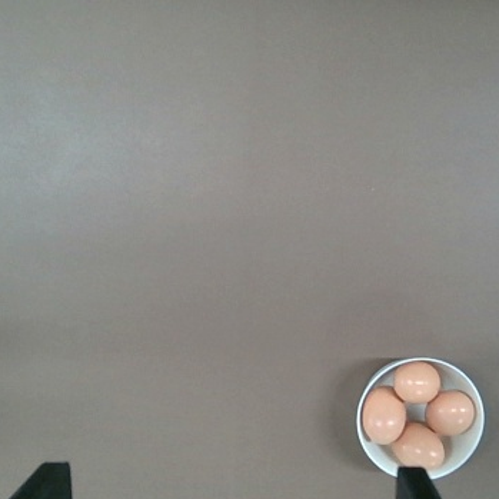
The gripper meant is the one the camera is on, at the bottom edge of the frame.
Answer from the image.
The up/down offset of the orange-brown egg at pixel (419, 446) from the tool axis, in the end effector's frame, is 135 millimetres down.
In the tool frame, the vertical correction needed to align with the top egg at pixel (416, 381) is 77 millimetres down.
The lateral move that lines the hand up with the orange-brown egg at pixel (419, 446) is 146 millimetres to the right.
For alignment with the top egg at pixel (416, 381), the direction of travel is right.
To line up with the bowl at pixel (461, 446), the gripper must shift right.
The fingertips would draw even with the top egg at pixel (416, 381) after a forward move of 340 millimetres.
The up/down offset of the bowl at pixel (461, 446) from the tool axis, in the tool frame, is 142 millimetres down.
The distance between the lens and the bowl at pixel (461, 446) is 521 millimetres.
